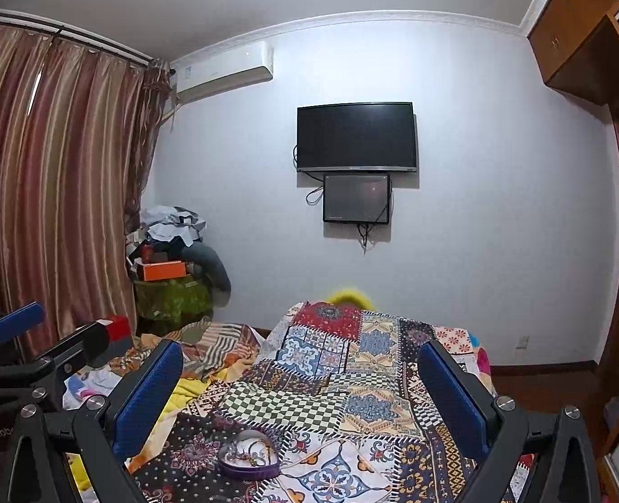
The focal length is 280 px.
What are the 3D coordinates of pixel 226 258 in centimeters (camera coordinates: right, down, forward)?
(-60.9, 4.7, 198.6)

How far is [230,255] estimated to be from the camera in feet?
6.47

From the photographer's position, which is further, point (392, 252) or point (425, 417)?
point (392, 252)

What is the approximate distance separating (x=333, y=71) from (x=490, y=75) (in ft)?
3.61

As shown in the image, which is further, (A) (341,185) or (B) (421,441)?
(A) (341,185)

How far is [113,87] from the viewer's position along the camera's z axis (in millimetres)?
1518

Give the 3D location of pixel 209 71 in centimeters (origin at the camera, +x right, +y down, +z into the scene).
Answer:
(-76.0, -142.4, 175.9)

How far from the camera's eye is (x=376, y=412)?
51.4cm

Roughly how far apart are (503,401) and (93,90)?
2.45m

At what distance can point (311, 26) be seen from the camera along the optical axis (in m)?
1.62

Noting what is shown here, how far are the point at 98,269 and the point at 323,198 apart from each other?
1601 mm

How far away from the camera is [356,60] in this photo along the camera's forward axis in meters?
1.57

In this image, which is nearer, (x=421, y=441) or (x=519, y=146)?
(x=421, y=441)

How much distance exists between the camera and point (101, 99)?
56.52 inches

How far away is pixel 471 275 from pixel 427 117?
1012mm

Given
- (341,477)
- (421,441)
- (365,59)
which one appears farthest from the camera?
(365,59)

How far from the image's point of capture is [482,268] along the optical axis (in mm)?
1480

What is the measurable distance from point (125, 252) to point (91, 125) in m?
1.02

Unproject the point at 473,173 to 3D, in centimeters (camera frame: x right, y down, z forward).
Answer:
(99.6, -48.3, 144.2)

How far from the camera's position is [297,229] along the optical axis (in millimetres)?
1810

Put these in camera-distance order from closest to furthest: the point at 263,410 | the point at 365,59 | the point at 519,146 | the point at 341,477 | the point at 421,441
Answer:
the point at 341,477 → the point at 421,441 → the point at 263,410 → the point at 519,146 → the point at 365,59

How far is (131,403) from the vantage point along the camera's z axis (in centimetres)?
7.0

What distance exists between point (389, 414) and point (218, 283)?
5.357ft
